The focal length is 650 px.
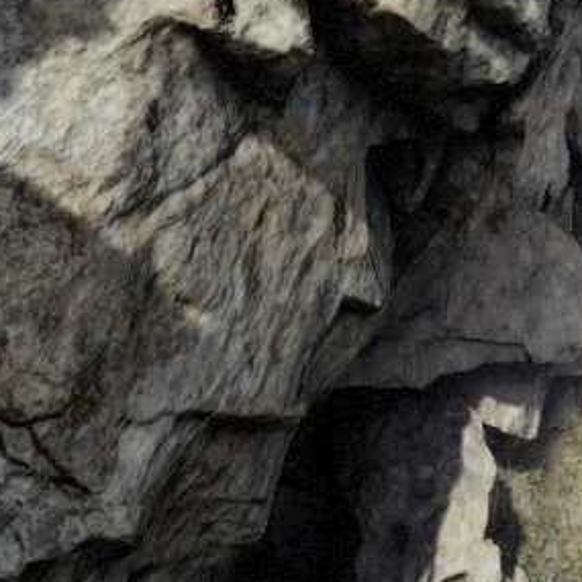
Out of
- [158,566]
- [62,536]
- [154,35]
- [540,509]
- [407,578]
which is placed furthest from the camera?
[540,509]

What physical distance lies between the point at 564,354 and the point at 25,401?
10.7 metres

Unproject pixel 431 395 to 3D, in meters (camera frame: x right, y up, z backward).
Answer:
(2.21, -1.56, -10.67)

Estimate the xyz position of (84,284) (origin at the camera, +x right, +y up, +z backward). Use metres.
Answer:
(-1.19, 0.06, -3.77)

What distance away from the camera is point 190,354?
174 inches

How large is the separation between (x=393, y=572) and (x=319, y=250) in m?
5.55

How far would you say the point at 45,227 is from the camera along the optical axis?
3.68 metres

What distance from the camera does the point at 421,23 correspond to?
562 centimetres

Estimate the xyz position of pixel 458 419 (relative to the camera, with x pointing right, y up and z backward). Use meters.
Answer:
(2.54, -1.87, -10.35)

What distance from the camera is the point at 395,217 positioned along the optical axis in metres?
7.73

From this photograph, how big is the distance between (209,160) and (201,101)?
0.43 m

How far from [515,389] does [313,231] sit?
24.7ft

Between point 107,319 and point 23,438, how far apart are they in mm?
752

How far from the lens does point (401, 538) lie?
9566 mm

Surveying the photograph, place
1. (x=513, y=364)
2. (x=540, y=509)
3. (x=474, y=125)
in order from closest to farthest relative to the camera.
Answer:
(x=474, y=125), (x=513, y=364), (x=540, y=509)

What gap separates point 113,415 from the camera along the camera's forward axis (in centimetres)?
397

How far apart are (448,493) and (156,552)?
5933 mm

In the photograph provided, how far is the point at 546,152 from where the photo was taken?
11.6 meters

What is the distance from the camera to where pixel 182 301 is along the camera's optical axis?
4385 millimetres

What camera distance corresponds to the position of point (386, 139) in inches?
282

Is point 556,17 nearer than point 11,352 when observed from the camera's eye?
No

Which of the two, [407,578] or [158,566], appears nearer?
[158,566]

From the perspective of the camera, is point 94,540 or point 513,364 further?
point 513,364
